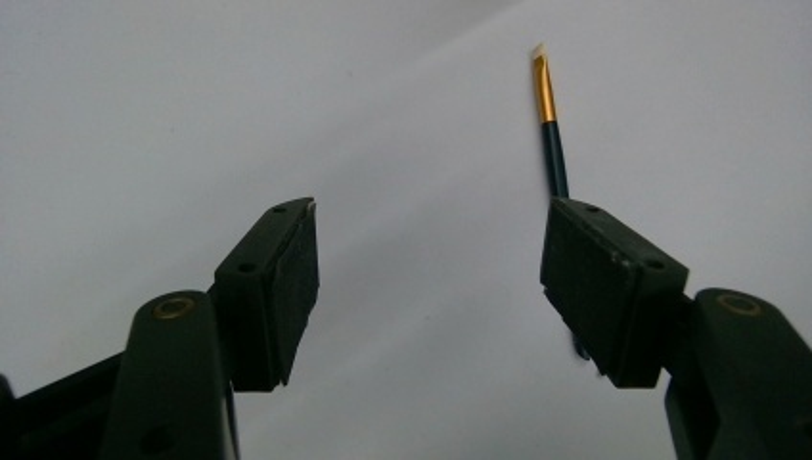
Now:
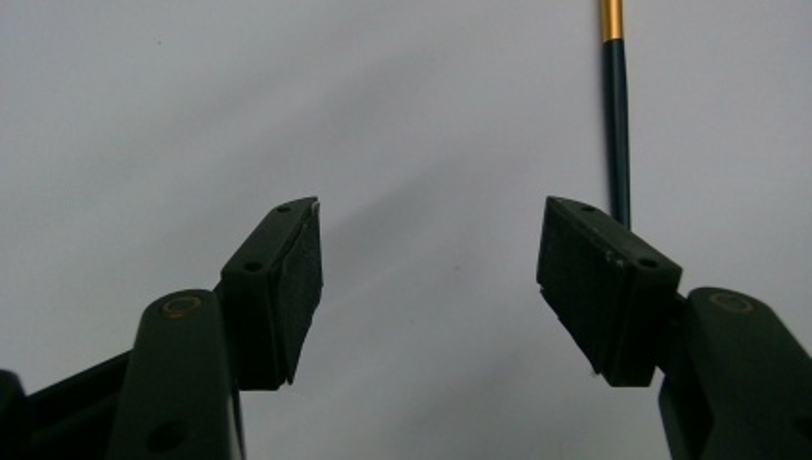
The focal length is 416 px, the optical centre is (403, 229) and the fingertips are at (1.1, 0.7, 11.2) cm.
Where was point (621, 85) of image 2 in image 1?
[558, 157]
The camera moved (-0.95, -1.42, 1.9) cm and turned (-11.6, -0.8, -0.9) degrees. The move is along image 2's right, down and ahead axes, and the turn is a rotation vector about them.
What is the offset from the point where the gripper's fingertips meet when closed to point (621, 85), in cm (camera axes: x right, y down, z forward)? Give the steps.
In image 1: (558, 157)
Lens distortion: small
Without the rotation = (558, 157) rotated by (11.6, 0.8, 0.9) degrees = (576, 68)
Disparity in x = 576 − 621 = -45 px
Pixels from centre = 576 − 403 = 173 px
Depth = (focal length × move right − pixels from centre × move ahead) / disparity = (416 × (-0.95) − 173 × 1.9) / (-45) = (-395.2 − 328.7) / (-45) = -723.9 / (-45) = 16.1 cm
Right of the camera = (x − centre x) × depth / focal length = (621 − 403) × 16.1 / 416 = 8.4 cm
Down from the camera = (y − centre y) × depth / focal length = (85 − 229) × 16.1 / 416 = -5.6 cm
From the fingertips = (right, down, depth) − fingertips = (8.4, -5.6, 16.1) − (1.1, 0.7, 11.2) = (7.3, -6.3, 4.9) cm
Between the fingers? no
